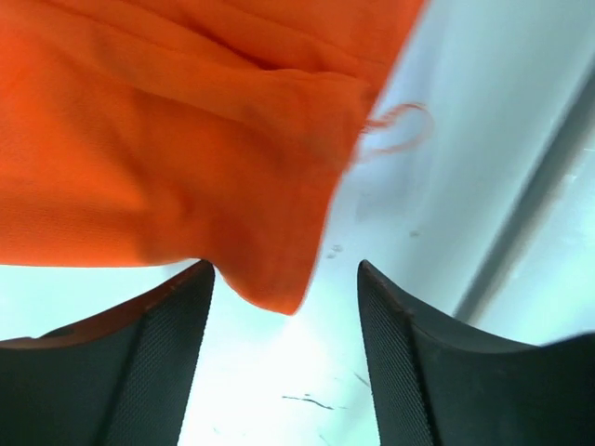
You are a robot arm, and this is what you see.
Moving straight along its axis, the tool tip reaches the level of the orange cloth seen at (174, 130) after 2.8 cm.
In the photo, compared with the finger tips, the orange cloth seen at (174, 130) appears higher.
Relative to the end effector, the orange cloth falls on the left.
